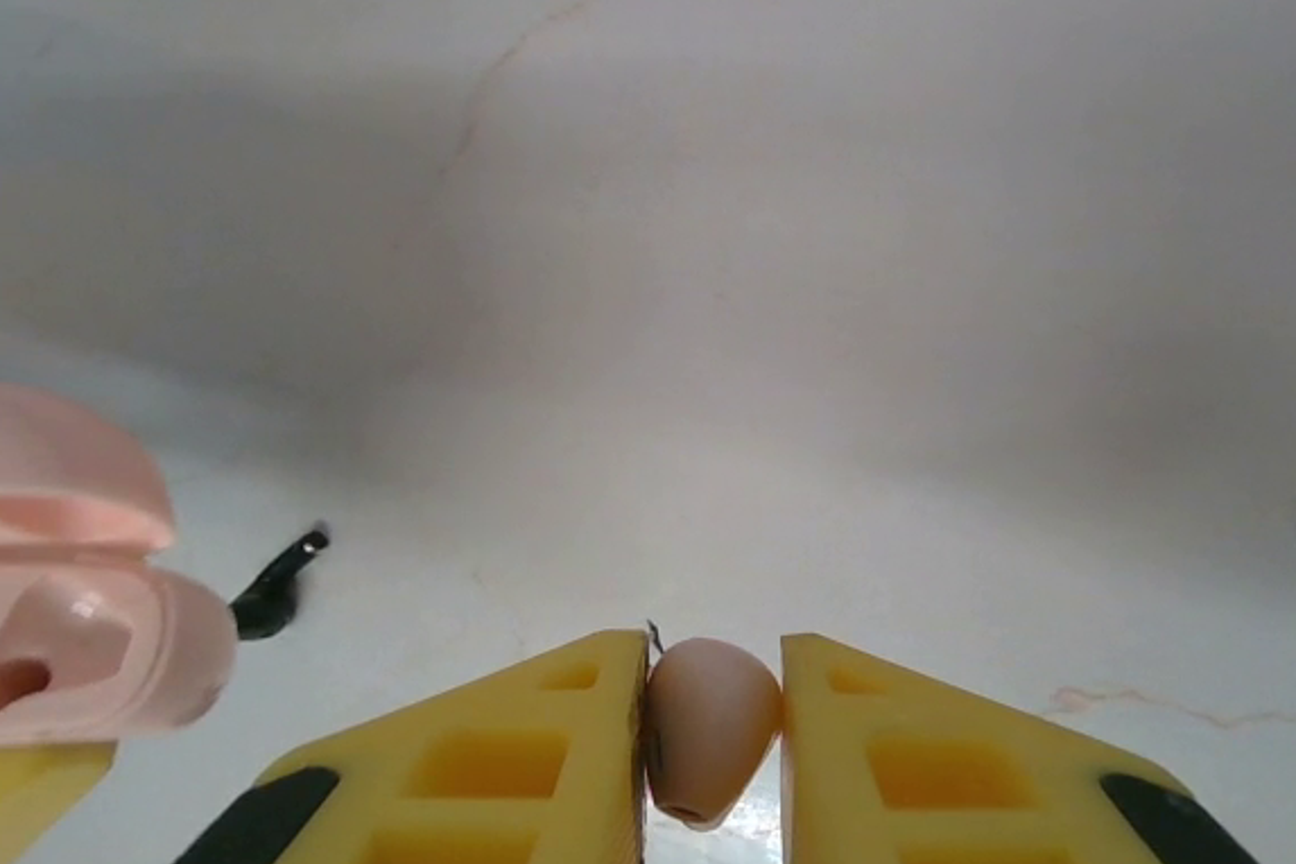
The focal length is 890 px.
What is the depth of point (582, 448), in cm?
18.2
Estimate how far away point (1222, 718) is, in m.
0.129
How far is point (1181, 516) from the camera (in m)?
0.133
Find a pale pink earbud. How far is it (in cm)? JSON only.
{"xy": [711, 729], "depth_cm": 8.1}
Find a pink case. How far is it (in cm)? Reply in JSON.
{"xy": [75, 609], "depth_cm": 10.5}
